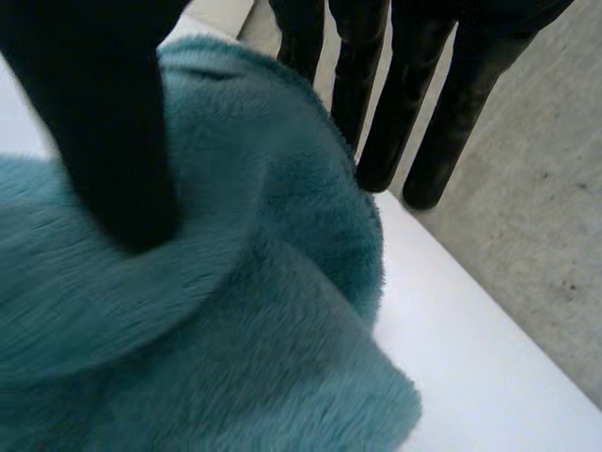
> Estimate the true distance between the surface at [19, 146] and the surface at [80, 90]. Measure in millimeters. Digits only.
262
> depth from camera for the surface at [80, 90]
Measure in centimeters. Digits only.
6.0
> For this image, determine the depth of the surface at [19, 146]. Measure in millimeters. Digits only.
262
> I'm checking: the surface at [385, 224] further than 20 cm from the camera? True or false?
true
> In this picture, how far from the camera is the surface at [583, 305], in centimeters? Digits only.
42.0
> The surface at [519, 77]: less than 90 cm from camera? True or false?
true
